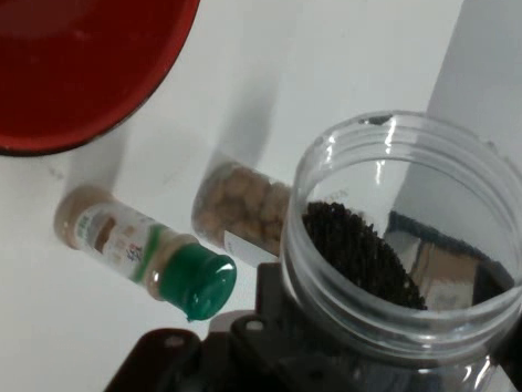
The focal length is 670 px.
Query: Horizontally in the camera view, the space between the brown-filled jar at <246, 208> and the green-capped jar at <153, 258> lies on which side of the green-capped jar at <153, 258>, left or right?
Result: right
Query: From the camera's view, can you rule out the brown-filled jar at <246, 208> being to the right of the green-capped jar at <153, 258>?
Result: no
Query: Assuming x increases rightward, does the red bowl at <47, 50> have a larger x-coordinate than the image's centre pixel?
Result: no
Query: Sharing only one half of the picture, left or right, which half would mostly leave out the red bowl at <47, 50>?
Result: right
